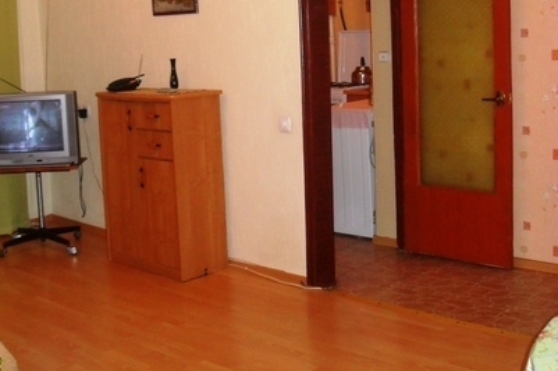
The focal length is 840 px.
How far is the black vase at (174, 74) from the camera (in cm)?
495.0
